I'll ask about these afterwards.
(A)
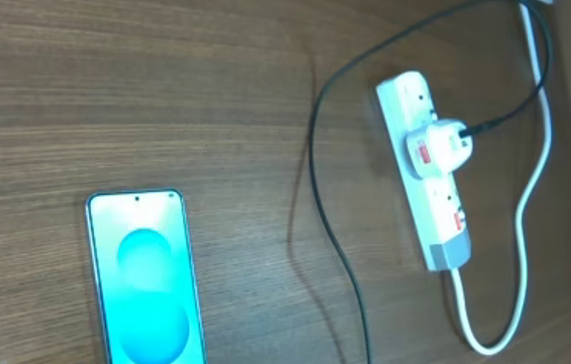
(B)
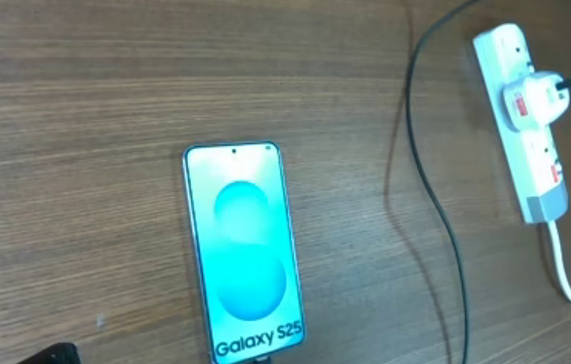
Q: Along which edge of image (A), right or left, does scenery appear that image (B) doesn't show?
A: right
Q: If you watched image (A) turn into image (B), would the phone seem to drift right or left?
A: right
